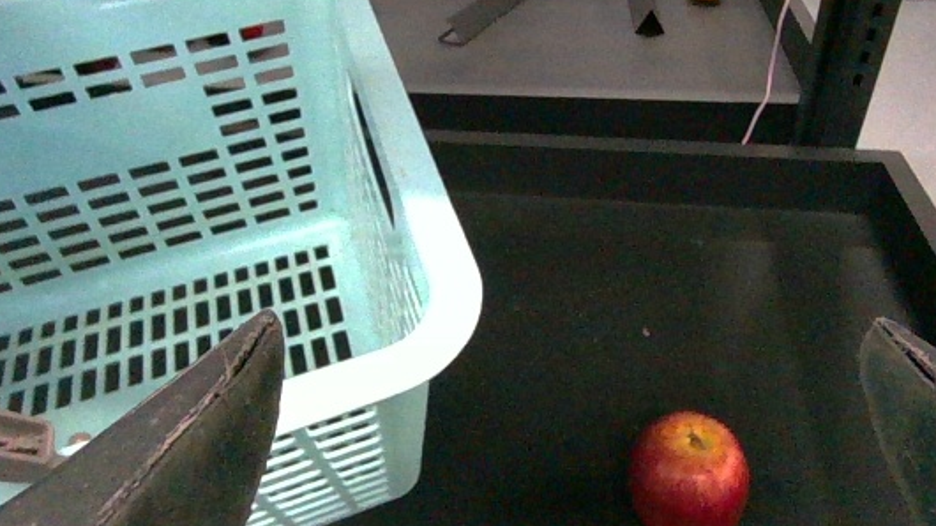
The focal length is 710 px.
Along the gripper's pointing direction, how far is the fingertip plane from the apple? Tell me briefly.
22.2 cm more.

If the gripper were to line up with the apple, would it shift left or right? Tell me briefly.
Right, no doubt.

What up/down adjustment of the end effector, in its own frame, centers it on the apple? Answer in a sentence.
You need 32.1 cm down.

